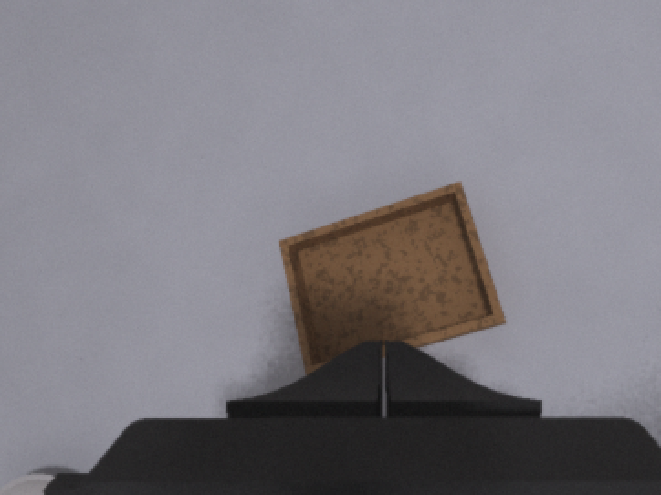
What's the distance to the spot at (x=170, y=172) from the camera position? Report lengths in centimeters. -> Approx. 36.1 centimeters.
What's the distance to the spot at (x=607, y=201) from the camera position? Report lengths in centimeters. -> Approx. 26.7 centimeters.
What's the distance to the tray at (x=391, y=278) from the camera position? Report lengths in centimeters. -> Approx. 29.5 centimeters.
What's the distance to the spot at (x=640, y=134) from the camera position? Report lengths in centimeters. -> Approx. 26.8 centimeters.
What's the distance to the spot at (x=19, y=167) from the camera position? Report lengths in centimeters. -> Approx. 40.5 centimeters.
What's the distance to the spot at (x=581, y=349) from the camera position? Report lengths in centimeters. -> Approx. 25.9 centimeters.
